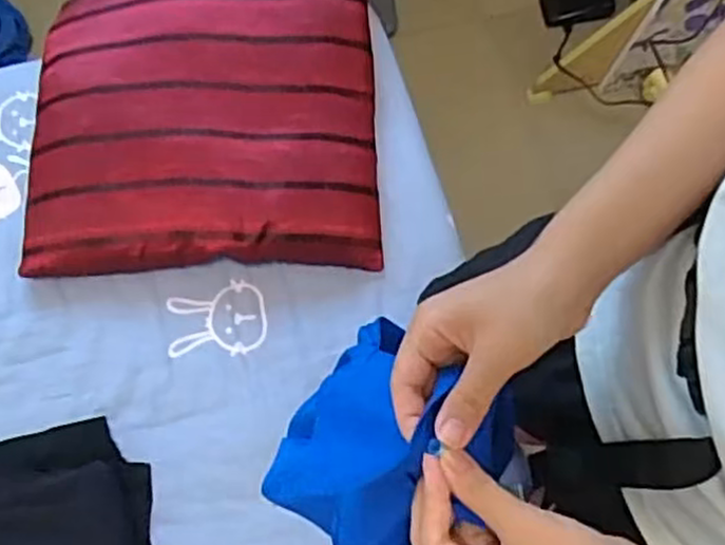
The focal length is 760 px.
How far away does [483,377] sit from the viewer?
1.281 feet

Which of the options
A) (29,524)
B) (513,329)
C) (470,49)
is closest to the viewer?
(513,329)

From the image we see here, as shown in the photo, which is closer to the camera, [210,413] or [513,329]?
[513,329]

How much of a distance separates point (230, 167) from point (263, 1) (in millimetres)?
226

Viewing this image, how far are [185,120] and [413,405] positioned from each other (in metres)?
0.61

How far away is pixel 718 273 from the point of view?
37.3cm

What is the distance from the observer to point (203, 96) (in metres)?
0.91

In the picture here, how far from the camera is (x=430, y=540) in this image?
0.38 metres

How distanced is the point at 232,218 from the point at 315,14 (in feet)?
0.93

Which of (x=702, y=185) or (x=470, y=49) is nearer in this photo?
(x=702, y=185)

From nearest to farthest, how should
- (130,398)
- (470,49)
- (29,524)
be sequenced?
(29,524)
(130,398)
(470,49)

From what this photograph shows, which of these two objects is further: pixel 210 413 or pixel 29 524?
pixel 210 413

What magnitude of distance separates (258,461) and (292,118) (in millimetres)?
404

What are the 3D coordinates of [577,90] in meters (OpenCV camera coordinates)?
(0.399, -0.347, 1.492)

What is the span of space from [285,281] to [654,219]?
1.874 feet

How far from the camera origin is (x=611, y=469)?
0.45 meters

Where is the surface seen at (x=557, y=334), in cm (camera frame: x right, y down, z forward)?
(9.5, 3.0, 39.8)

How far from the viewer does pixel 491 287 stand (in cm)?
40.3

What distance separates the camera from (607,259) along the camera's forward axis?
0.40 meters

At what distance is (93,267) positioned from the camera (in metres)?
0.88

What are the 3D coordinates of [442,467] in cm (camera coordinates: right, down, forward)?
(3.7, 9.4, 38.4)

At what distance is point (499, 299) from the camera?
398 millimetres

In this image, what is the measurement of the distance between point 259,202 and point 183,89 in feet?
0.57
